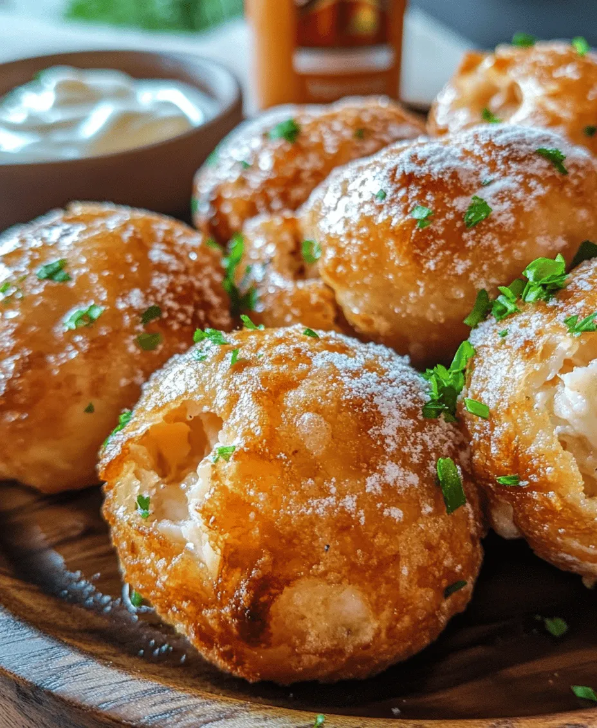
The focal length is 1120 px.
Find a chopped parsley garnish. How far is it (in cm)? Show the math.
Position in the image: (231, 277)
Opposite edges: (234, 233), (241, 310)
Size in the image = sqrt((241 - 234)^2 + (310 - 233)^2) = 77 px
Physical size: about 1.3 cm
Depth = focal length * physical size / size in the image = 1120 * 1.3 / 77 = 18.9 cm
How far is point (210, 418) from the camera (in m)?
0.151
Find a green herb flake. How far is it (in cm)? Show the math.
Position in the image: (447, 384)
Opposite edges: (431, 418), (466, 341)
Size in the image = sqrt((466 - 431)^2 + (418 - 341)^2) = 85 px
Physical size: about 1.2 cm
Depth = focal length * physical size / size in the image = 1120 * 1.2 / 85 = 15.8 cm
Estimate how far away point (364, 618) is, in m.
0.142
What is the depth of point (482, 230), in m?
0.155
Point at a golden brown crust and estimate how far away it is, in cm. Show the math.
Position in the image: (291, 507)
Opposite edges: (143, 396), (446, 620)
Size in the image = sqrt((446 - 143)^2 + (620 - 396)^2) = 377 px
Physical size: about 4.8 cm
Depth = focal length * physical size / size in the image = 1120 * 4.8 / 377 = 14.3 cm
